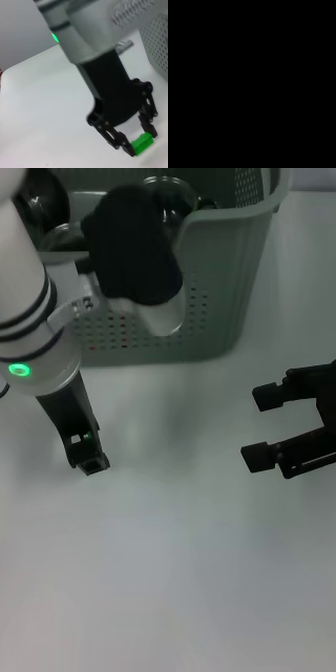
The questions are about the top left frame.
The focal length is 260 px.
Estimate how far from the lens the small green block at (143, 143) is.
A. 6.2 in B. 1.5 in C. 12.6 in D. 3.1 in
C. 12.6 in
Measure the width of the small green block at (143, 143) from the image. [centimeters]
1.7 cm
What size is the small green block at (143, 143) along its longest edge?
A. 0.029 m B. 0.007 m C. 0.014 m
A. 0.029 m
